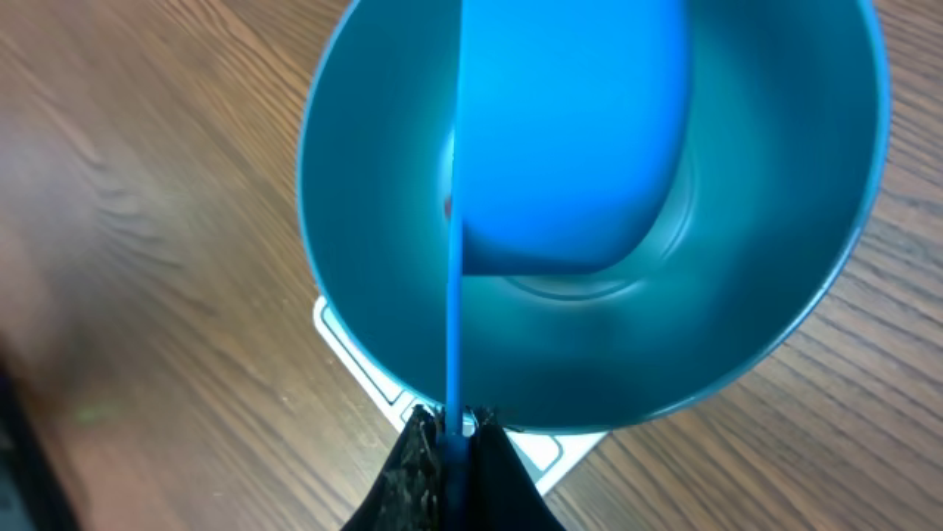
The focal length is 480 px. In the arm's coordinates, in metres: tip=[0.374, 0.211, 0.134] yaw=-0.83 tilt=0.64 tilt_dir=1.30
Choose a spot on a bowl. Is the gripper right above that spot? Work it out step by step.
Bowl: pixel (597, 348)
Spot straight below the gripper: (531, 397)
Error right in the picture ≈ 0.014 m
Error up in the picture ≈ 0.013 m
Picture right, in the arm's axes = (cos(yaw), sin(yaw)) = (cos(-0.83), sin(-0.83)) = (0.675, -0.738)
Picture up, in the arm's axes = (-sin(yaw), cos(yaw)) = (0.738, 0.675)
Move = error right · picture right + error up · picture up = 0.014 · (0.675, -0.738) + 0.013 · (0.738, 0.675) = (0.019, -0.002) m
Target = tip + move = (0.374, 0.211) + (0.019, -0.002) = (0.393, 0.209) m
Distance to move = √(0.019² + (-0.002)²) = 0.019 m
Lined up (within 0.02 m)? 0.019 < 0.02, so yes
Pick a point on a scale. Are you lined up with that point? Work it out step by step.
Scale: pixel (551, 455)
Spot straight below the gripper: (531, 397)
Error right in the picture ≈ -0.010 m, ignoring height (the point only appears right of the landing spot because of the viewpoint)
Error up in the picture ≈ -0.036 m
Picture right, in the arm's axes = (cos(yaw), sin(yaw)) = (cos(-0.83), sin(-0.83)) = (0.675, -0.738)
Picture up, in the arm's axes = (-sin(yaw), cos(yaw)) = (0.738, 0.675)
Move = error right · picture right + error up · picture up = -0.010 · (0.675, -0.738) + (-0.036) · (0.738, 0.675) = (-0.033, -0.017) m
Target = tip + move = (0.374, 0.211) + (-0.033, -0.017) = (0.341, 0.194) m
Distance to move = √((-0.033)² + (-0.017)²) = 0.037 m
Lined up (within 0.02 m)? 0.037 ≥ 0.02, so no
